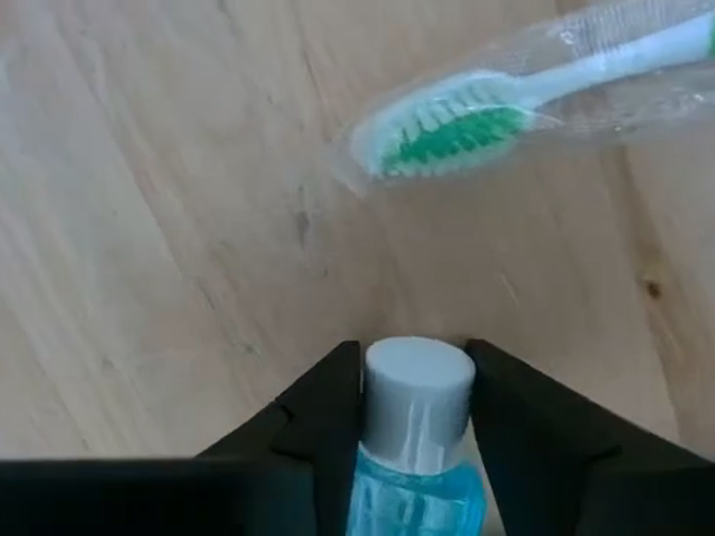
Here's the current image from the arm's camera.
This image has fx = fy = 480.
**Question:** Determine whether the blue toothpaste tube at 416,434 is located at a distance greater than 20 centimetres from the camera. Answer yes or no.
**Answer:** No

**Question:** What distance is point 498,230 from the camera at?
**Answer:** Approximately 9.7 centimetres

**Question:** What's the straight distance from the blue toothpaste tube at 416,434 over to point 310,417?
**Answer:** Approximately 2.7 centimetres

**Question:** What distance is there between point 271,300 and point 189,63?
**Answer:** Approximately 5.0 centimetres

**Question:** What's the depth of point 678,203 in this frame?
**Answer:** Approximately 9.1 centimetres

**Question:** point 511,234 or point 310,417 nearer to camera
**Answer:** Point 310,417

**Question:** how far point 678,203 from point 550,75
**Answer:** Approximately 3.6 centimetres

